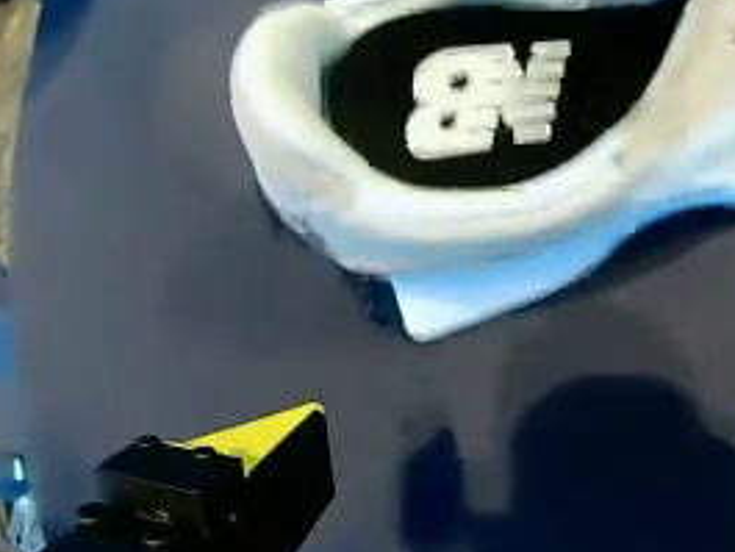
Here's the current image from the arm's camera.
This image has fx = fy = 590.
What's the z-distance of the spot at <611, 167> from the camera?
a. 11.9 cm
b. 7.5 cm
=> a
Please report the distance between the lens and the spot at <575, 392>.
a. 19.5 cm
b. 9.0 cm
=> a
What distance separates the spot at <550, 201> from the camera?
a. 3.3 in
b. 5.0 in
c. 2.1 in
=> b
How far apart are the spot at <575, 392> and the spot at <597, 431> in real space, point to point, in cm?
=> 1.6 cm.
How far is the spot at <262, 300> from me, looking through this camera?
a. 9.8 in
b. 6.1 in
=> a
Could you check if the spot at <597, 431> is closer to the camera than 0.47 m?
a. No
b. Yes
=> b
